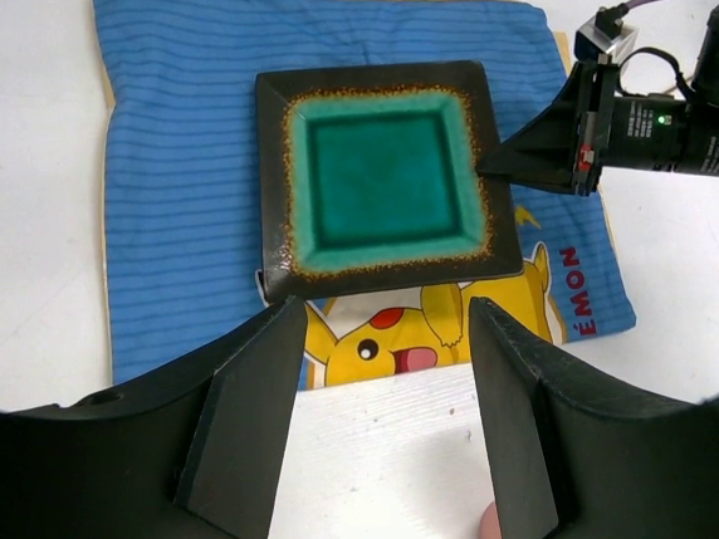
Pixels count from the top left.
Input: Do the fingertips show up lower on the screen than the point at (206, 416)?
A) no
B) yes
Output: A)
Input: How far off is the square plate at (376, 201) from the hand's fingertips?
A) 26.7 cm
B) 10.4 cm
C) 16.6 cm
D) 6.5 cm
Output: A)
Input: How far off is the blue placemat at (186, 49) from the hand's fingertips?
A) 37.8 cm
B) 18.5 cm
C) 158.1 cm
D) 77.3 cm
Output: A)
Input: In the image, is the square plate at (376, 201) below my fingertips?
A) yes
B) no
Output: B)
